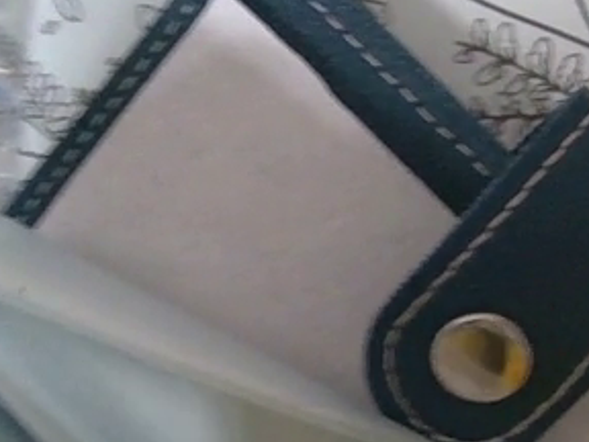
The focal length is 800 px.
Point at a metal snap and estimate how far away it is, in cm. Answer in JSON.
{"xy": [479, 352], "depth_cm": 8.4}
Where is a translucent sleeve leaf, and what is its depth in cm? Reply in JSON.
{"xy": [142, 320], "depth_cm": 9.8}
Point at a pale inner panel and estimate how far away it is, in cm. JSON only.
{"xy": [246, 199], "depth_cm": 9.9}
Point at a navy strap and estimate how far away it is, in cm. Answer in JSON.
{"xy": [551, 281], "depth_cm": 8.2}
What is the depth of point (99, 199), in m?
0.10
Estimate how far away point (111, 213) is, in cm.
10.3
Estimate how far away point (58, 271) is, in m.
0.10
